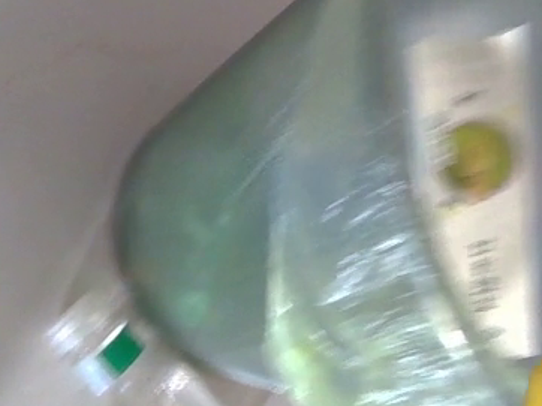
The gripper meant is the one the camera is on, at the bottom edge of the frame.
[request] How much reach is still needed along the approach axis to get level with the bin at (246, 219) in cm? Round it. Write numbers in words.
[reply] seventeen centimetres
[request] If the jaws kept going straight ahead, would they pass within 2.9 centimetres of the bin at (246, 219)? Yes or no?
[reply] no
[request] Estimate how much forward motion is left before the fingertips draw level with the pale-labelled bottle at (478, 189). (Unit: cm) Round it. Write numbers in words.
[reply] eleven centimetres
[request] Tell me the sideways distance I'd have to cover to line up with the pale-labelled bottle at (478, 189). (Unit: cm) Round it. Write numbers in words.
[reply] eight centimetres right
